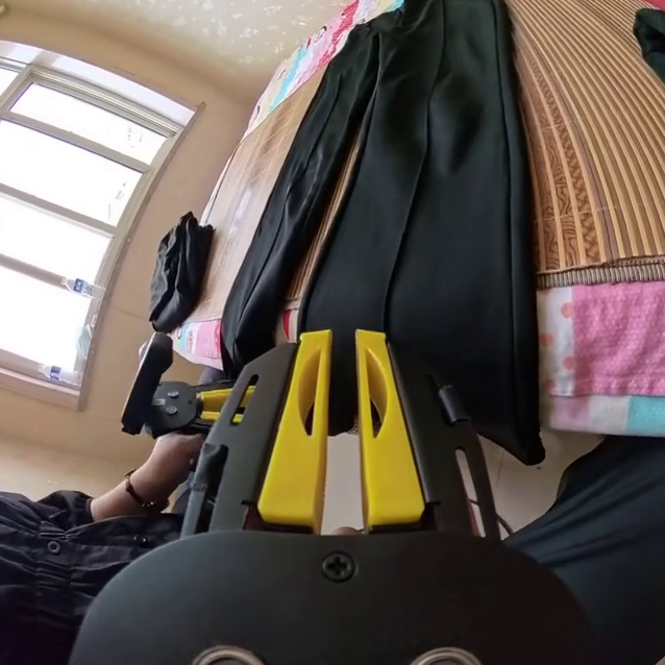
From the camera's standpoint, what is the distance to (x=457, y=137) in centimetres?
25.2

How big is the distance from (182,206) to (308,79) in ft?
3.743

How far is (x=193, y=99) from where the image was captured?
5.084 ft

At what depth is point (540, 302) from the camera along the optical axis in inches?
6.30

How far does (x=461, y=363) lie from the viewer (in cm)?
20.1

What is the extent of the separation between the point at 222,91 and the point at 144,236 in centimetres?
123.8

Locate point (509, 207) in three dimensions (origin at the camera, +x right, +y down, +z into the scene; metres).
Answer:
(0.133, -0.095, 0.187)

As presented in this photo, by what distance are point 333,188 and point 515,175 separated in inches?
10.66

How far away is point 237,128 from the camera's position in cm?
172.6

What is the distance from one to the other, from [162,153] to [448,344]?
7.221ft

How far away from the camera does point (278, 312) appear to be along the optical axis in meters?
0.408

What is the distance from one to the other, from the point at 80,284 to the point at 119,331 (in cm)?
38.5

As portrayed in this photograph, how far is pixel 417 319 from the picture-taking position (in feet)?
0.746

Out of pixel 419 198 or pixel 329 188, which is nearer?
pixel 419 198

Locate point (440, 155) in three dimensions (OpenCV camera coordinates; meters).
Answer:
(0.112, -0.186, 0.264)

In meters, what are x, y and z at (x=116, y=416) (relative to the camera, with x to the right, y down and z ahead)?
(-1.277, 0.481, 1.407)

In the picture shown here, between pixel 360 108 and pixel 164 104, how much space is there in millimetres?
2025

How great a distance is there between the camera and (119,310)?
4.692 feet

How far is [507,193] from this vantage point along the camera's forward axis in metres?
0.192

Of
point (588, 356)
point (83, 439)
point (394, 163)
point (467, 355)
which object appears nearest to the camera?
point (588, 356)

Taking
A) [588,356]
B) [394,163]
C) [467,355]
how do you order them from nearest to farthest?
[588,356], [467,355], [394,163]

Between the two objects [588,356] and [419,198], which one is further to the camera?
[419,198]
